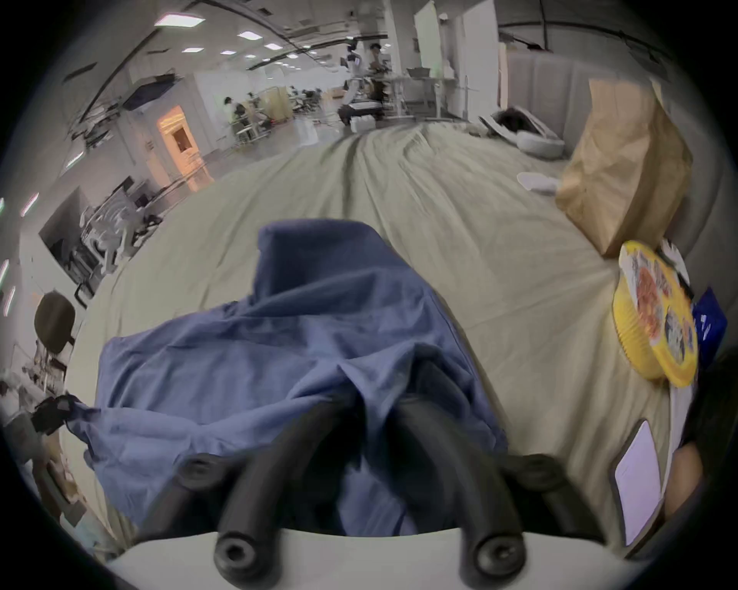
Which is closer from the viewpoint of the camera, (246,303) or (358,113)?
(246,303)

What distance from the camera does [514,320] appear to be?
163 millimetres

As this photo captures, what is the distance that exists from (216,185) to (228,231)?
40.7cm

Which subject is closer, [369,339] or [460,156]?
[369,339]

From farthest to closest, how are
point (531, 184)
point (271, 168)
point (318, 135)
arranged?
1. point (318, 135)
2. point (271, 168)
3. point (531, 184)

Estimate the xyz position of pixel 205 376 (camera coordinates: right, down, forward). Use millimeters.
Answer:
(-158, 78, 163)

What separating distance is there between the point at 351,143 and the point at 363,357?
1.884 ft

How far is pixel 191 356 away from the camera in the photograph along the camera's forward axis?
176 millimetres

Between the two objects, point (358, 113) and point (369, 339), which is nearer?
point (369, 339)

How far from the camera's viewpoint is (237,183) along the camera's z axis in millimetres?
480

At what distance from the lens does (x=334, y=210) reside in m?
0.292

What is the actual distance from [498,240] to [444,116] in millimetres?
3741

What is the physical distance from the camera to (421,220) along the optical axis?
0.254m

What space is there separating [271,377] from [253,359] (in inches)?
1.04

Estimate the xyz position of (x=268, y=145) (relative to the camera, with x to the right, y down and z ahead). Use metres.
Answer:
(-1.763, -2.633, 2.998)

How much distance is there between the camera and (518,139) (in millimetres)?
381

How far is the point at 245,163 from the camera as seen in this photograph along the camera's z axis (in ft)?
8.626

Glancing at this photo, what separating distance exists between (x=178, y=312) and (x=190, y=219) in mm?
342

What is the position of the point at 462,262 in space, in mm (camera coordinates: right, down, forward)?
(95, -33, 208)

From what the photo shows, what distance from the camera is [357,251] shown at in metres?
0.214

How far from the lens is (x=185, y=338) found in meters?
0.180

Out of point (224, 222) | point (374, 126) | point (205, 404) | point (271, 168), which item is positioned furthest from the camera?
point (374, 126)

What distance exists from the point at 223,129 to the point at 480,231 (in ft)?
23.187
